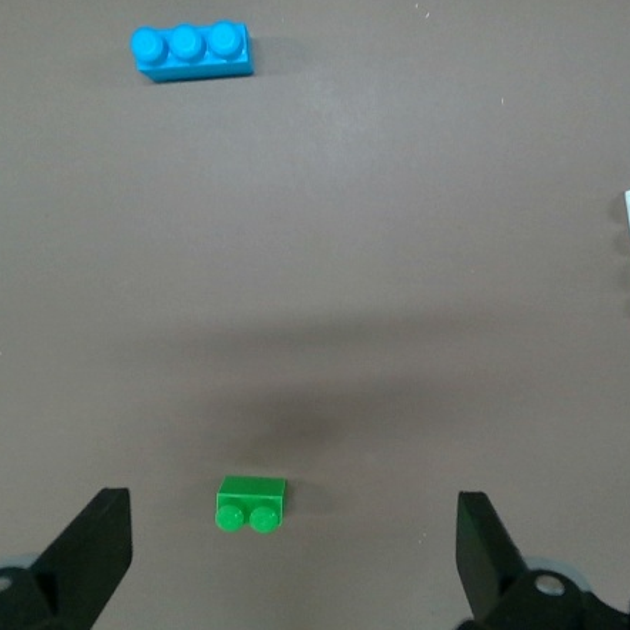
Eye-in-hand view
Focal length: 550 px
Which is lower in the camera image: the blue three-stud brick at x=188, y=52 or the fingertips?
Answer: the fingertips
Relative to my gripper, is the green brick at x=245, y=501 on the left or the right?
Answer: left
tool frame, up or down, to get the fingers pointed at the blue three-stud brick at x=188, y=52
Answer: up
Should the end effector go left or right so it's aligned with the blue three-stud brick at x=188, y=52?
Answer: left
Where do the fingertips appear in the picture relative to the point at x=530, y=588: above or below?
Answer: above
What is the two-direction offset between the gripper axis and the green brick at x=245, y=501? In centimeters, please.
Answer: left 7.1 cm / down 16.4 cm
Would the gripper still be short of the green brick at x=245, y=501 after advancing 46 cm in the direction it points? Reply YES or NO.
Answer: NO
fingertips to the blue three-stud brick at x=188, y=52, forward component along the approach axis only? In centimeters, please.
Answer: 30.6 cm
